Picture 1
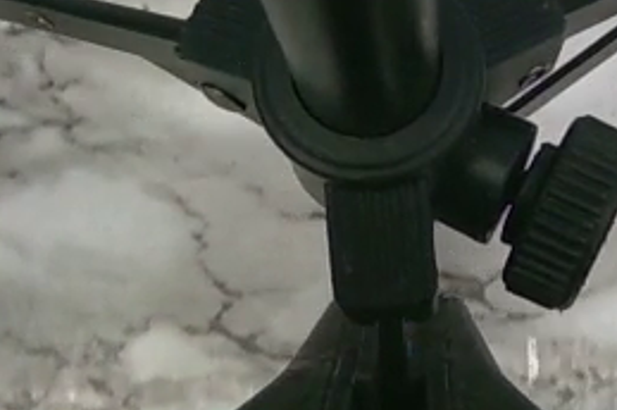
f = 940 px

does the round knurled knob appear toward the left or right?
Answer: right
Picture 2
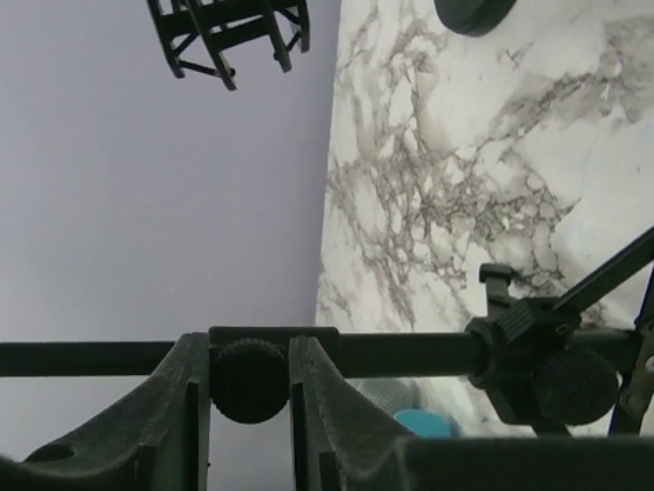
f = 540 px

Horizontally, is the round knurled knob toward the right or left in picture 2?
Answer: right
